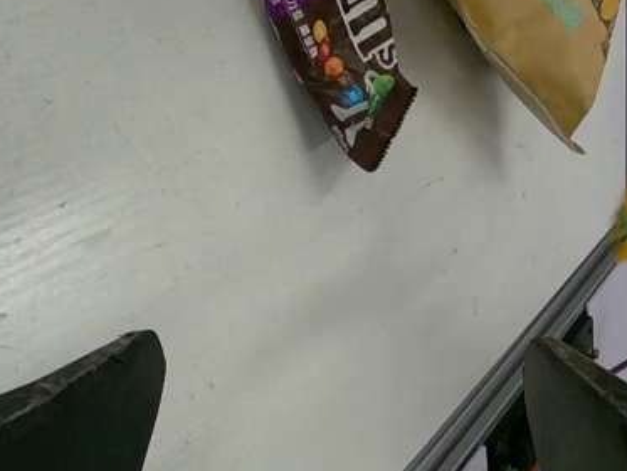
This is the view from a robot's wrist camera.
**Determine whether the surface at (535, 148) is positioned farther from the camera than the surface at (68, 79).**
yes

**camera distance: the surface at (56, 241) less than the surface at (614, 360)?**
yes

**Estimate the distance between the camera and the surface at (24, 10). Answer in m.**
Approximately 0.192 m.

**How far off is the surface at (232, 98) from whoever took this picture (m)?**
Somewhere near 0.251 m.

